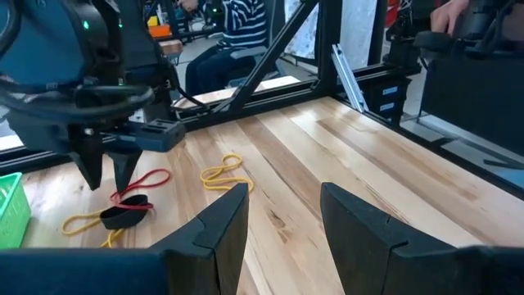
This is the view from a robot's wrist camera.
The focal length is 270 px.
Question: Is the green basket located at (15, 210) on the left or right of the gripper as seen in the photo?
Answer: left

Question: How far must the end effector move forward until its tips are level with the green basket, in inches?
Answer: 6.4

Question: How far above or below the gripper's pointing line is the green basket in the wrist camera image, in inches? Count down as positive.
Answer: +4.5

